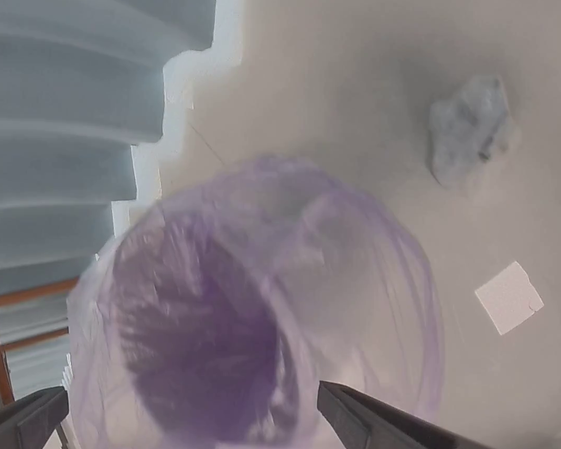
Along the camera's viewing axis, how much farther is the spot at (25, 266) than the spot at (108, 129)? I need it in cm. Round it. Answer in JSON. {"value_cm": 8}
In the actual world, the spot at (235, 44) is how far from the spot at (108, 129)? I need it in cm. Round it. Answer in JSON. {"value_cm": 26}
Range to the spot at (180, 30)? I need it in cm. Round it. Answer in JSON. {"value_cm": 35}
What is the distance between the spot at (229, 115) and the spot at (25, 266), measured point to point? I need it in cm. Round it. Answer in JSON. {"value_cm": 61}
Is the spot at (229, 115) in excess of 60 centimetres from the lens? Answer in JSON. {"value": false}
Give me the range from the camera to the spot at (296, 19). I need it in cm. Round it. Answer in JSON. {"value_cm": 35}
